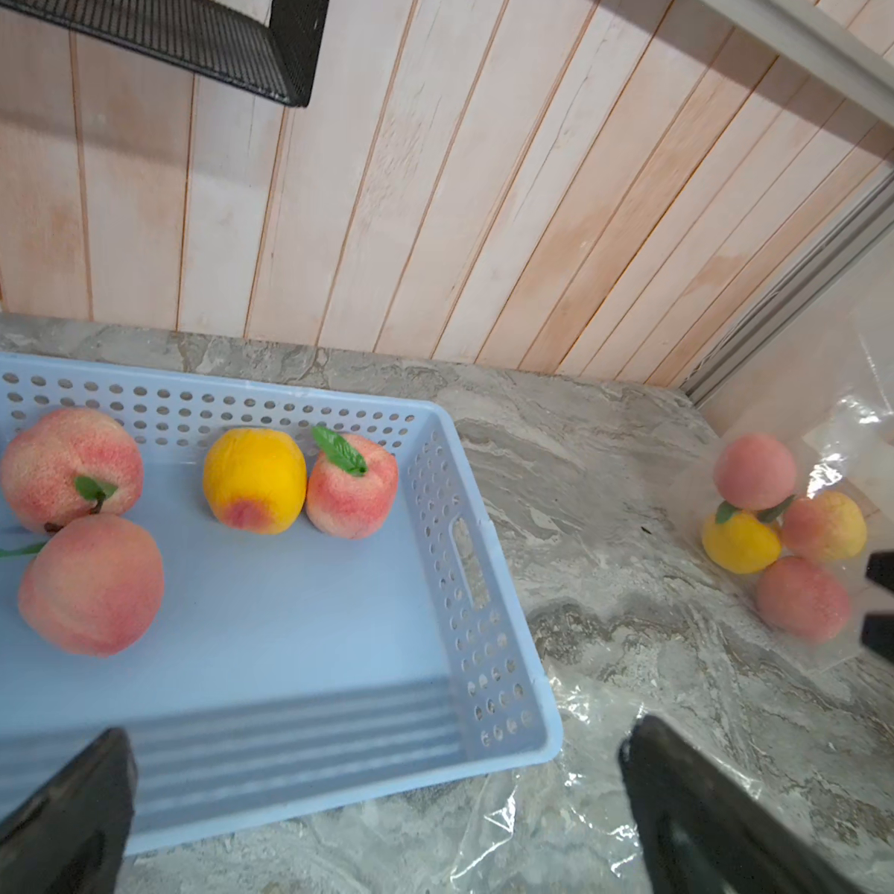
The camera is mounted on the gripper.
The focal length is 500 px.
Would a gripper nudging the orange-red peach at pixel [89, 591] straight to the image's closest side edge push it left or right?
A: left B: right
A
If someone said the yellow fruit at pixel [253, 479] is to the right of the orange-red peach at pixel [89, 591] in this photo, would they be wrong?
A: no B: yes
A
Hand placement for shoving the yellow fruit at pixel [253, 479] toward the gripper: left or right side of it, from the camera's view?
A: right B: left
B
